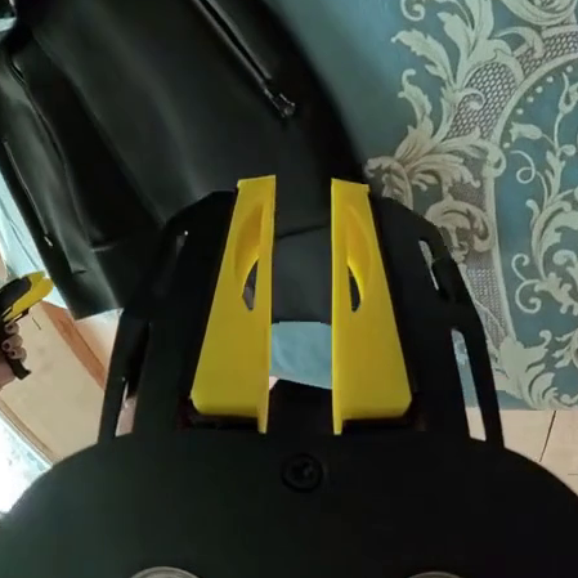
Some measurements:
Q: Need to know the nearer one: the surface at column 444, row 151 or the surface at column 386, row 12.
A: the surface at column 386, row 12
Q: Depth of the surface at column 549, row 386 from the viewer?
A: approx. 244 millimetres
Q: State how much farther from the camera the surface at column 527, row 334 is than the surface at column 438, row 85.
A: approx. 67 millimetres
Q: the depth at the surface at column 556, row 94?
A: approx. 132 millimetres
